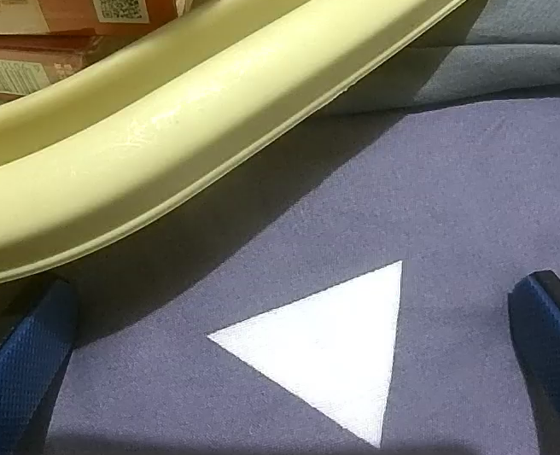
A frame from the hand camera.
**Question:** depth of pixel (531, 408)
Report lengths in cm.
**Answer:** Roughly 12.1 cm

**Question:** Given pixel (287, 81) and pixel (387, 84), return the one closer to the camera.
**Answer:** Pixel (287, 81)

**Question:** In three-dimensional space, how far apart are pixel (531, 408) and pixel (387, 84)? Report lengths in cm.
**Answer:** Roughly 9.9 cm

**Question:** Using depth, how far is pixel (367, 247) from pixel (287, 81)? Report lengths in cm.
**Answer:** Roughly 5.7 cm

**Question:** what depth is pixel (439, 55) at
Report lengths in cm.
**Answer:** Roughly 15.4 cm

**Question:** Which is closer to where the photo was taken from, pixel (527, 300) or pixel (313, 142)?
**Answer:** Pixel (527, 300)

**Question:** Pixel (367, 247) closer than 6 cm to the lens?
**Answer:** No

